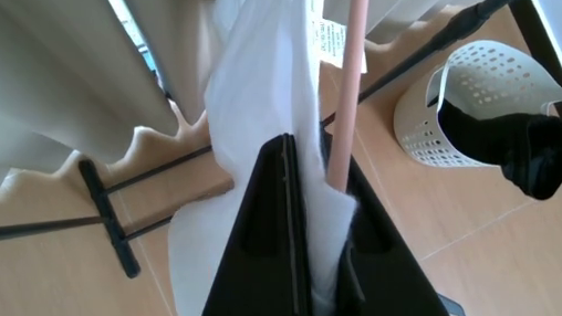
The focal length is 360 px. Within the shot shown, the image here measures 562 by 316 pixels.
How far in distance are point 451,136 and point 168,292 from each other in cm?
111.4

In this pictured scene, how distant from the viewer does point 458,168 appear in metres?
1.372

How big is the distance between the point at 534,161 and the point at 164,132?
1.109m

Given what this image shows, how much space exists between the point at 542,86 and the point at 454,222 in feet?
1.772

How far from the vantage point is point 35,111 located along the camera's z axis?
1.914 feet

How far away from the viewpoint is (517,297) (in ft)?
4.422

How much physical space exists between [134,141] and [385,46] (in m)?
0.980

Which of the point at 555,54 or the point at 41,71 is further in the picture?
the point at 555,54

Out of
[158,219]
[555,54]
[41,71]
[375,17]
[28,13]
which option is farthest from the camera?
[555,54]

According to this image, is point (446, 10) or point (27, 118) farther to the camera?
point (446, 10)

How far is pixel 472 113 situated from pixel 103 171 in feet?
4.379

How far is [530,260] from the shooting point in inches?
54.14

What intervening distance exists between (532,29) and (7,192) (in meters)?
1.998

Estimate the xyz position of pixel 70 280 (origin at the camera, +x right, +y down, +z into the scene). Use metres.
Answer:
(-0.676, 0.393, 1.138)

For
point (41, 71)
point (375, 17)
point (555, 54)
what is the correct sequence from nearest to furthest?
point (41, 71) → point (375, 17) → point (555, 54)

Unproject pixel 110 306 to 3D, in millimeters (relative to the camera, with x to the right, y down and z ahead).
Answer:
(-551, 480, 1146)

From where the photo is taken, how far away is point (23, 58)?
0.494 meters

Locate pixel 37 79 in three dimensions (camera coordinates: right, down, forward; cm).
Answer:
(-37.4, -12.1, 54.7)

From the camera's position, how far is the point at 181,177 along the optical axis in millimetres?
1217

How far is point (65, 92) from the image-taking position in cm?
64.6

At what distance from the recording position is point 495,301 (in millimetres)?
1334

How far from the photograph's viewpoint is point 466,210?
1357 mm

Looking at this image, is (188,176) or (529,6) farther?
(529,6)
